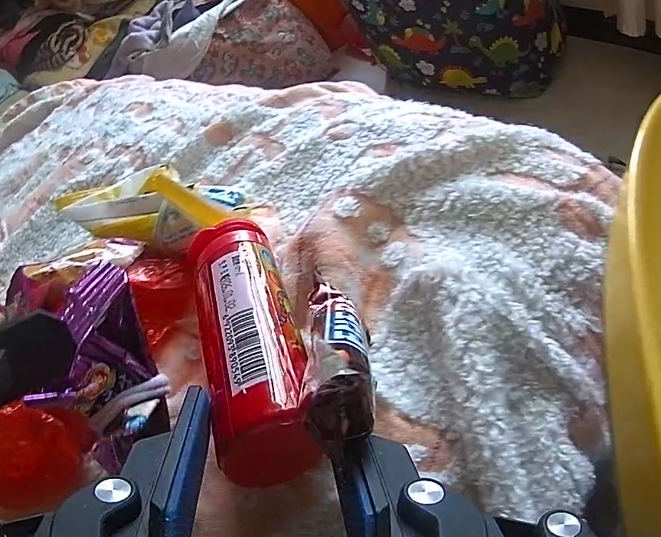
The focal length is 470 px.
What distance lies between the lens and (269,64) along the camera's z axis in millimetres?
1227

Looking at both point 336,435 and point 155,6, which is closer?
point 336,435

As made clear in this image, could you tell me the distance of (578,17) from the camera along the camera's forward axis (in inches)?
39.91

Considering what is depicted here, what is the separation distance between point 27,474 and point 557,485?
6.62 inches

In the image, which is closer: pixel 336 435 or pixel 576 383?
pixel 336 435

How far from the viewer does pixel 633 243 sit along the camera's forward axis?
9.4 centimetres

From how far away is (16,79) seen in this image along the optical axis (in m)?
1.23

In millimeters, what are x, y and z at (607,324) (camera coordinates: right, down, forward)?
(68, 13, 100)

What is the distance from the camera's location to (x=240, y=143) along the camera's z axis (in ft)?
0.85

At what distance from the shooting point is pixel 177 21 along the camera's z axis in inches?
43.16

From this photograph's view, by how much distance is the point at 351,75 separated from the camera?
133.4 cm

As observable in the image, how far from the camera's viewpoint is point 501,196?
17.6cm

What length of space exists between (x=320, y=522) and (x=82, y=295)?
97 millimetres

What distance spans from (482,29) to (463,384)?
965 millimetres

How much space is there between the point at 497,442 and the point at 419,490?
5.2 cm

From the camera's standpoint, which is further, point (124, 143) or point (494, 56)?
point (494, 56)

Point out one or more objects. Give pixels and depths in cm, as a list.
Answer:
- yellow-rimmed bin (646,321): 8.1 cm
- dark candy-bar wrapper (341,367): 9.8 cm
- red canister (249,344): 12.0 cm

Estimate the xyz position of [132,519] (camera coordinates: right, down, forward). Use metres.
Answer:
(-0.034, 0.044, 0.069)
